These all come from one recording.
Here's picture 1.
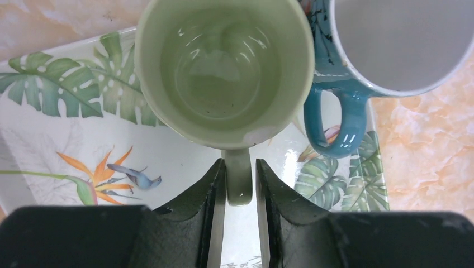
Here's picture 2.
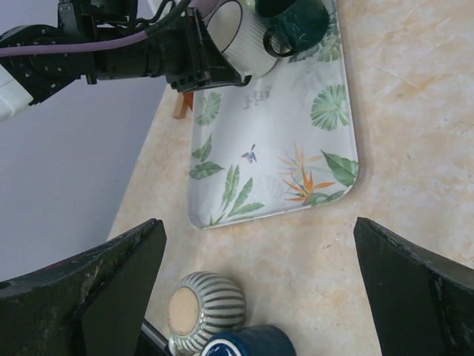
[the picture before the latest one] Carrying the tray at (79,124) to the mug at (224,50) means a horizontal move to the right in the frame.
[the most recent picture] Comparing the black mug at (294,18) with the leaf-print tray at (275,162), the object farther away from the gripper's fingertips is the black mug.
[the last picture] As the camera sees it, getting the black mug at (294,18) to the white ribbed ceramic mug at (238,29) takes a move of 80 mm to the left, 19 mm down and 8 mm back.
